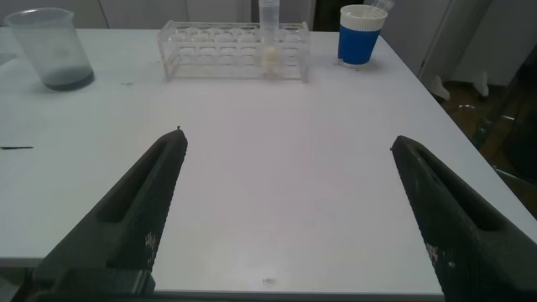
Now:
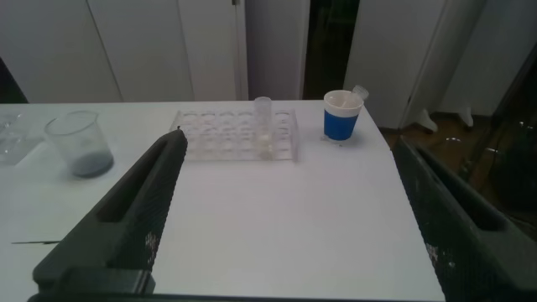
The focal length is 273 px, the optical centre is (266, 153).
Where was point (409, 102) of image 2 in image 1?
[422, 66]
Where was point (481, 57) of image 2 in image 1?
[504, 19]
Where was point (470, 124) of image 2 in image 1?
[485, 94]
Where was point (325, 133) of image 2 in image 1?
[339, 57]
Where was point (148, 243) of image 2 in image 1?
on the gripper
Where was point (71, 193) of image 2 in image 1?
[42, 104]
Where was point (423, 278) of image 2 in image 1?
hidden
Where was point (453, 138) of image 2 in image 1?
[467, 105]
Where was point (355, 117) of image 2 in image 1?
[376, 33]
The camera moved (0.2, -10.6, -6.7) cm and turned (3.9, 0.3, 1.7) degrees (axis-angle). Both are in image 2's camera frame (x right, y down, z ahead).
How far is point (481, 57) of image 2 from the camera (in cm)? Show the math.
Match in image 1: (504, 19)
Lens distortion: small
Without the rotation = (504, 19) rotated by (-3.9, -0.3, -1.7) degrees = (491, 35)
Disparity in y = 35 - 57 = -22 px
Pixels from centre = 35 - 153 = -118 px
Depth = (focal length × move down - pixels from centre × move ahead) / disparity = (273 × (-10.6) - (-118) × (-6.7)) / (-22) = (-2893.8 - 790.6) / (-22) = -3684.4 / (-22) = 167.5 cm
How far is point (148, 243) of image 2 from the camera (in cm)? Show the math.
Match in image 1: it moves with the camera, so can't triangulate
Depth by eye ≈ 8.5 cm
